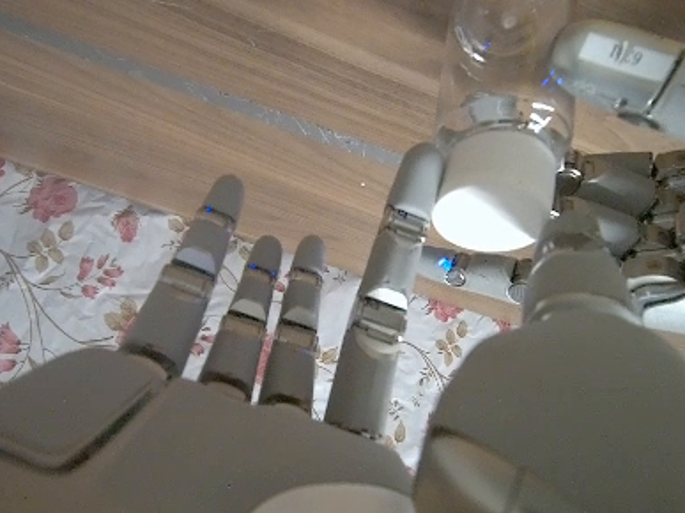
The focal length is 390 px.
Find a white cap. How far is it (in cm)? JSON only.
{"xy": [500, 176], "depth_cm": 13.7}
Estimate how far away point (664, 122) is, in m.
0.135
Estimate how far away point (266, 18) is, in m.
0.243
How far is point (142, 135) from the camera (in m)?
0.388
